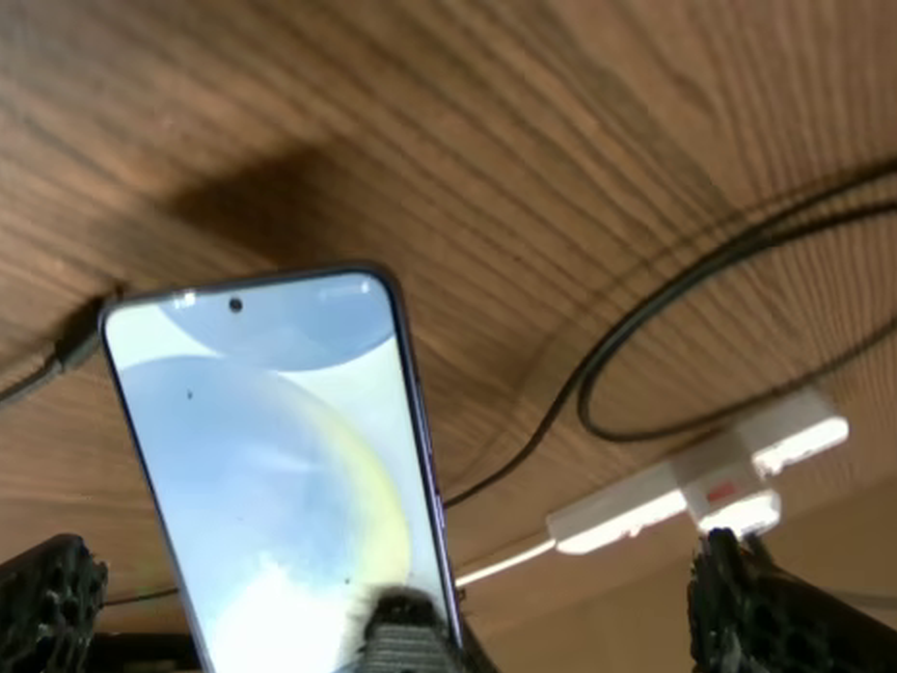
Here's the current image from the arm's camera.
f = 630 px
For the fingertips to be even with the phone located at [261, 365], the arm must advance 59 millimeters.
Measured left/right from the fingertips, the phone located at [261, 365] sits 32 millimeters left.
The gripper's vertical error to the phone located at [261, 365], expressed in its own frame, is 4 millimeters up.
